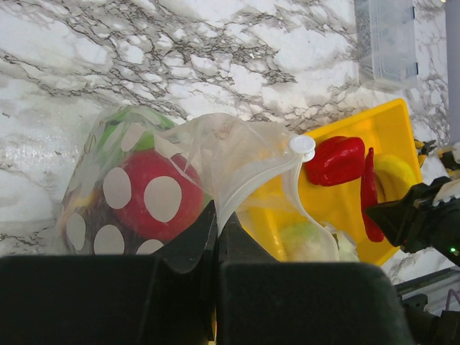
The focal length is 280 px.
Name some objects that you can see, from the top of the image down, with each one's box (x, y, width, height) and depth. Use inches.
1. clear plastic container: [355, 0, 63, 91], 21.2 in
2. yellow plastic tray: [249, 99, 173, 166], 21.3 in
3. red chili pepper: [305, 137, 60, 49], 16.4 in

